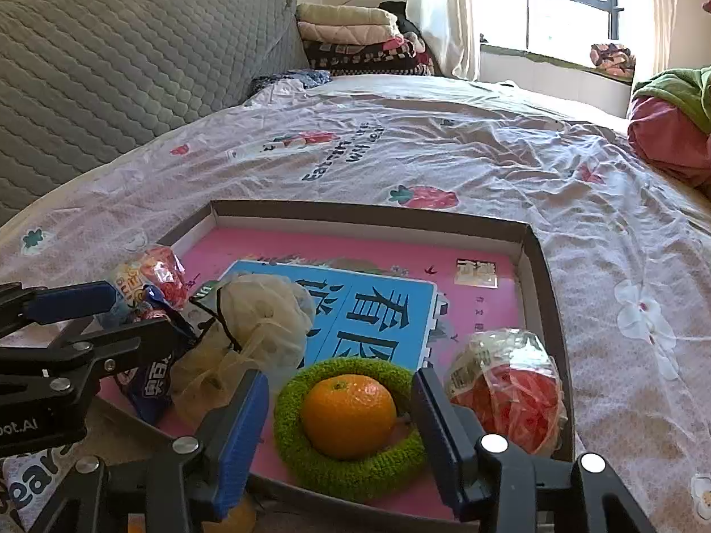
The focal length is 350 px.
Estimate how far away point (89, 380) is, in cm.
9.2
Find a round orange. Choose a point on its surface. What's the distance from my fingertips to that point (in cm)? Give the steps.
Where the fingertips would meet: pixel (345, 383), depth ~ 12.9 cm
Round orange: pixel (347, 423), depth ~ 13.2 cm
Forward = object depth - fingertip depth = 13.2 - 12.9 = 0.3 cm
Right of the fingertips ~ 0.1 cm
Down from the fingertips ~ 1.8 cm
Total distance = sqrt(forward**2 + right**2 + down**2) = sqrt(0.3**2 + 0.1**2 + 1.8**2) = 1.8 cm
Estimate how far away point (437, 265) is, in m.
0.260
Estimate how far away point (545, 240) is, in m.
0.288
